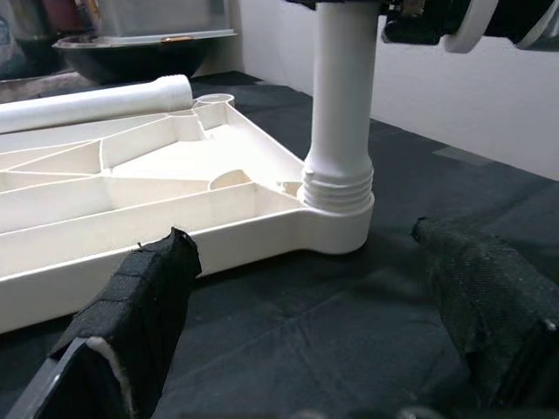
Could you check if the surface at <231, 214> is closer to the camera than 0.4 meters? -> Yes.
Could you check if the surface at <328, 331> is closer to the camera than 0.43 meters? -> Yes.
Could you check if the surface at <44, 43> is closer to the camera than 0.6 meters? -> No.
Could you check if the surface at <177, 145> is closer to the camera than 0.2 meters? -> No.
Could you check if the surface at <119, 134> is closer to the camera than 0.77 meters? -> Yes.
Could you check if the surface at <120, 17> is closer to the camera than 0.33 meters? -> No.
